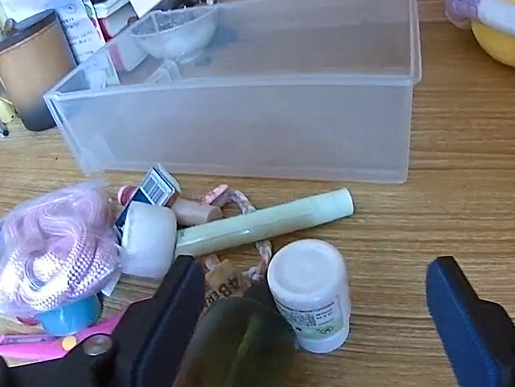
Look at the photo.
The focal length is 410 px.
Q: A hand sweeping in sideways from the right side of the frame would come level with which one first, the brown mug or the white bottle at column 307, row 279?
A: The white bottle.
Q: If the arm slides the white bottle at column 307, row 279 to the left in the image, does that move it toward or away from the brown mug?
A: Toward.
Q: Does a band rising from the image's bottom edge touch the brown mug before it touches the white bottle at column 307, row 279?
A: No.
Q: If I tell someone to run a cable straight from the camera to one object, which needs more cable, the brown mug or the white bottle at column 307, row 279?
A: The brown mug.
